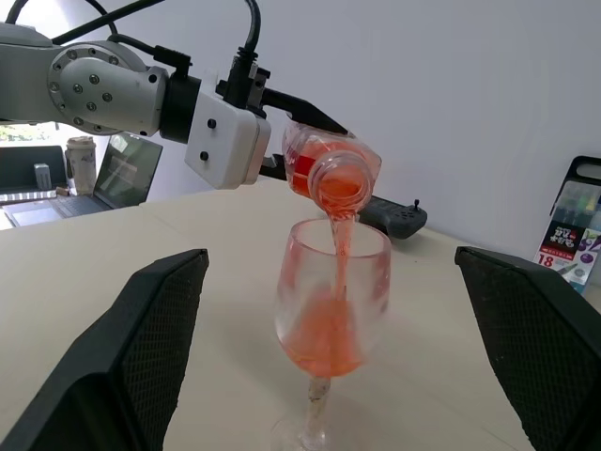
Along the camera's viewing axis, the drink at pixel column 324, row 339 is 217 millimetres out.
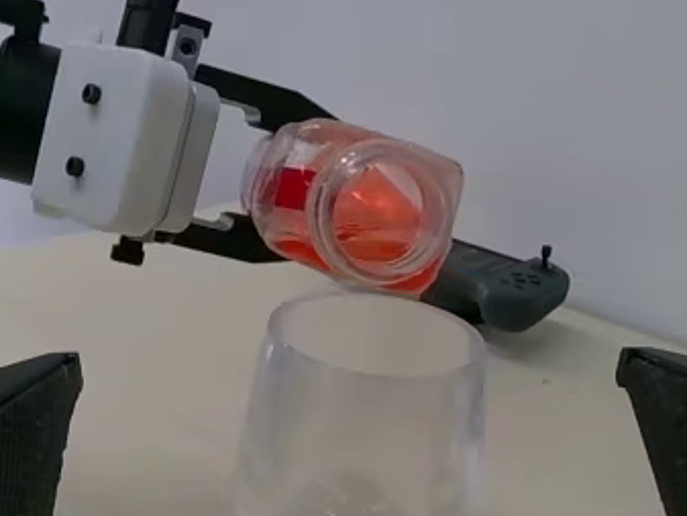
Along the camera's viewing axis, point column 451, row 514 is 227 millimetres out.
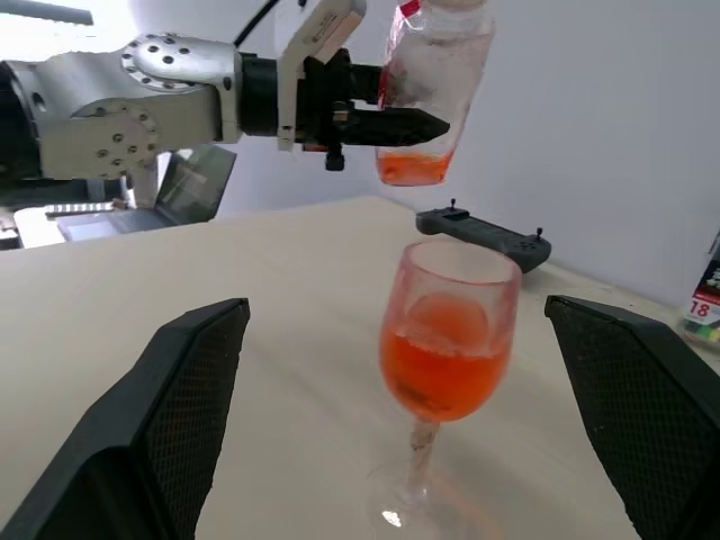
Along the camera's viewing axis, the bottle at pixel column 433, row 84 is 287 millimetres out.
